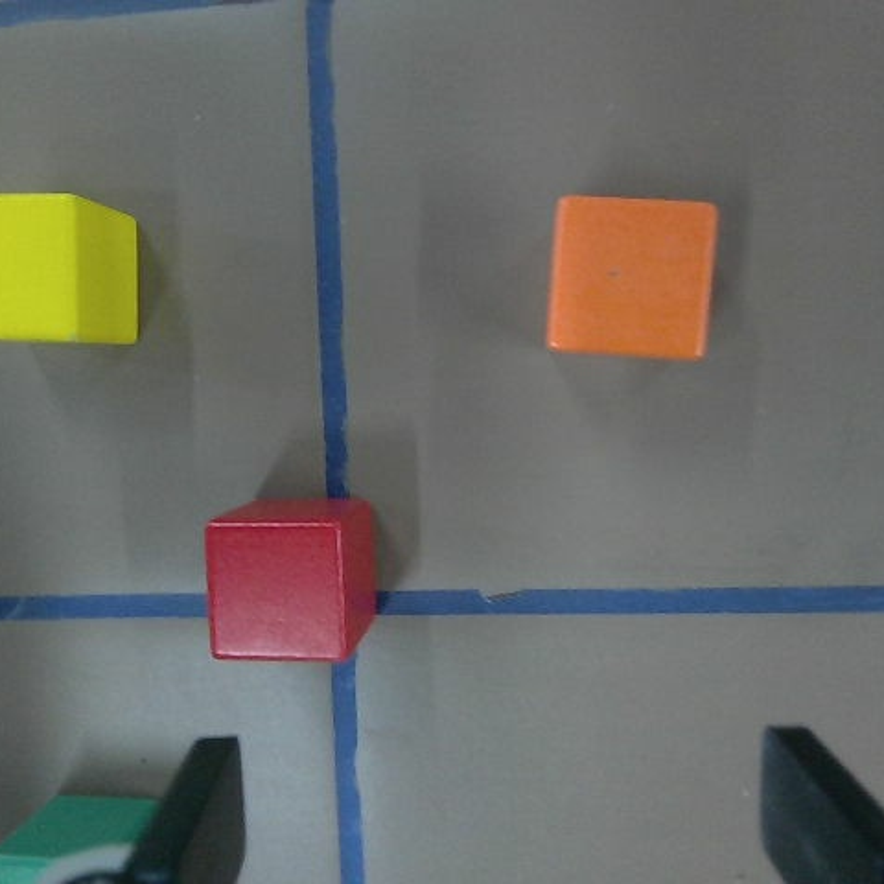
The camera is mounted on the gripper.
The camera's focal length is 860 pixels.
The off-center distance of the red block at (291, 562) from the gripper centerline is 6.0 cm to the left.
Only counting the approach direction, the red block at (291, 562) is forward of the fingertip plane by 13.1 cm.
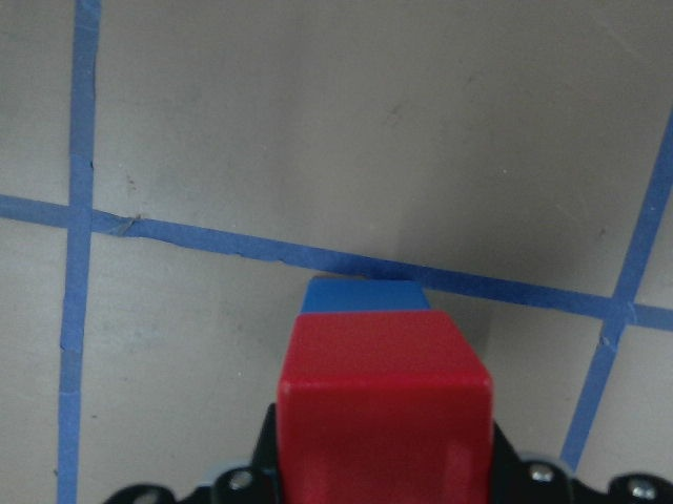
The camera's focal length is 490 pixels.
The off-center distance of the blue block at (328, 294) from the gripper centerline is 1.6 cm to the left.
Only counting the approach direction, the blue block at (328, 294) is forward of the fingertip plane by 3.5 cm.
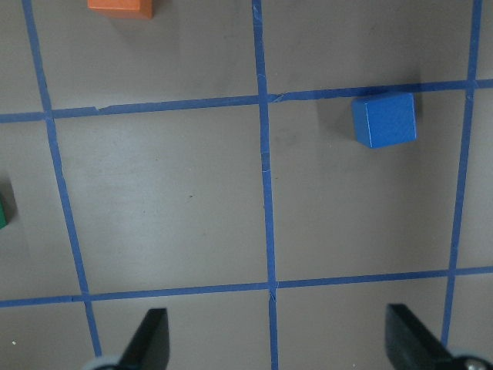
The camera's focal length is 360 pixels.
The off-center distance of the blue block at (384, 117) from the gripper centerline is 12.5 cm to the right.
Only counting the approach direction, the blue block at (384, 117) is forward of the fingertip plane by 21.7 cm.
